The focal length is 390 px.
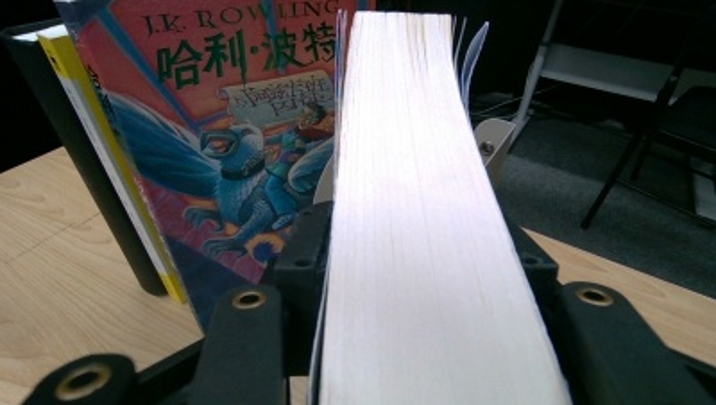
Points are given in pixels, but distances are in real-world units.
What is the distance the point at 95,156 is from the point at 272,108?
11.7 centimetres

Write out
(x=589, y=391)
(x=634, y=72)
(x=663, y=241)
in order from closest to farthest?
1. (x=589, y=391)
2. (x=663, y=241)
3. (x=634, y=72)

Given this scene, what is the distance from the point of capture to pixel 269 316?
0.217ft

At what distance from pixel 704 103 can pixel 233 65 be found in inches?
58.62

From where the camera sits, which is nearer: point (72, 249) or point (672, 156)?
point (72, 249)

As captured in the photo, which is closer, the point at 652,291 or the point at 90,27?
the point at 90,27

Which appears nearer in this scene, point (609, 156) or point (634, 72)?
point (634, 72)

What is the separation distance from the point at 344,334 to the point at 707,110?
60.08 inches

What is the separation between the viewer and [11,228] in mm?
398

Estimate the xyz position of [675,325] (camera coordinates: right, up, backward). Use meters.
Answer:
(0.273, -0.105, -0.327)

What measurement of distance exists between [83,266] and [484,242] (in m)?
0.41

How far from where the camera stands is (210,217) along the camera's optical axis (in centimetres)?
25.9

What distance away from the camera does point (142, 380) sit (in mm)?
61

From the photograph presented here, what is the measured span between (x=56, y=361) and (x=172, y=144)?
206 mm

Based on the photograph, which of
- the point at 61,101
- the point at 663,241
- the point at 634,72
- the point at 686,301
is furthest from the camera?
the point at 634,72

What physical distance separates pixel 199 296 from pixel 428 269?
9.63 inches

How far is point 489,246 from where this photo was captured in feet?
0.25

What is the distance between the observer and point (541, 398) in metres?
0.06

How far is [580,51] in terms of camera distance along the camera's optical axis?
159.2 cm

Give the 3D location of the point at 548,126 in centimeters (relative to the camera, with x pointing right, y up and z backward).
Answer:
(93.0, 37.1, -187.7)

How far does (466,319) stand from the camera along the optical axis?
65 millimetres

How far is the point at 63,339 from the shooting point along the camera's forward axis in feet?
1.01

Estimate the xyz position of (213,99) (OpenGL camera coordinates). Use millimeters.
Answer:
(-86, 61, -233)
